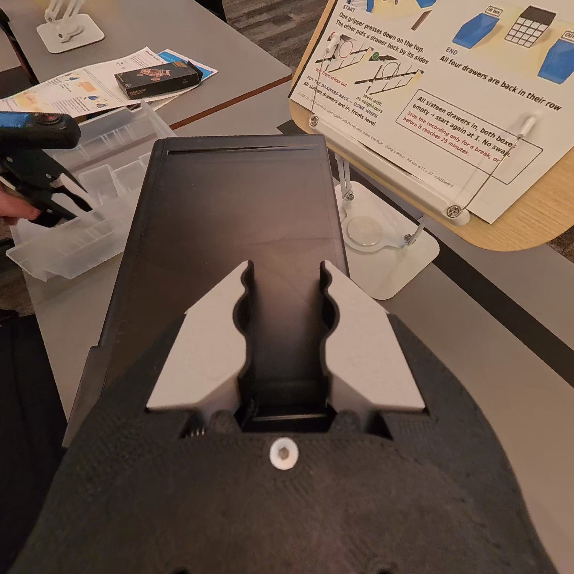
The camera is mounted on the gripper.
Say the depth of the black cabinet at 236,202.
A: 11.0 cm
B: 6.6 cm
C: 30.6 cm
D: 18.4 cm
D
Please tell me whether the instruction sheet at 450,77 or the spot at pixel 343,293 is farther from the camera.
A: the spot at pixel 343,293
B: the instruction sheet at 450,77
B
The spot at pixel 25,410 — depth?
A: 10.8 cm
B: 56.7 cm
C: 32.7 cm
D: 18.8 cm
C
